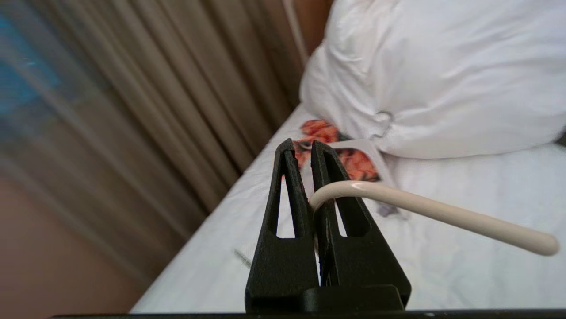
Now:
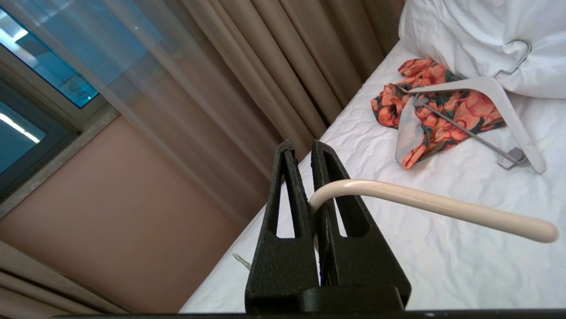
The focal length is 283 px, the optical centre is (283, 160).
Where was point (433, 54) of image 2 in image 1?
[326, 116]
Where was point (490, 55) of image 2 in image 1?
[366, 121]
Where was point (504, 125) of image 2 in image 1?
[380, 179]
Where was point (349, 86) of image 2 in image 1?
[260, 137]
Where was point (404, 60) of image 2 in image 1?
[305, 119]
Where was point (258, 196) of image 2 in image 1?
[166, 252]
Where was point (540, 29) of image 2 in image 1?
[396, 105]
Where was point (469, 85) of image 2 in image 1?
[353, 145]
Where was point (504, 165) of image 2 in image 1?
[382, 213]
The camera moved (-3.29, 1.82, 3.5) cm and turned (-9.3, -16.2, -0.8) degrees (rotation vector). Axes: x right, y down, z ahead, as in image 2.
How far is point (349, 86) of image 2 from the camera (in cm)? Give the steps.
Match in image 1: (260, 137)
Lens distortion: small
Corrected for the turn = (260, 137) rotated by (9.3, 16.2, 0.8) degrees = (342, 89)
Shift in x = 342 - 349 = -7 px, too small to triangulate
Estimated depth ≈ 179.2 cm
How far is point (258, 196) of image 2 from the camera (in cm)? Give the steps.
Match in image 1: (166, 252)
Lens distortion: small
Corrected for the turn = (166, 252) rotated by (9.3, 16.2, 0.8) degrees = (254, 198)
Shift in x = 254 - 258 = -4 px, too small to triangulate
Estimated depth ≈ 178.7 cm
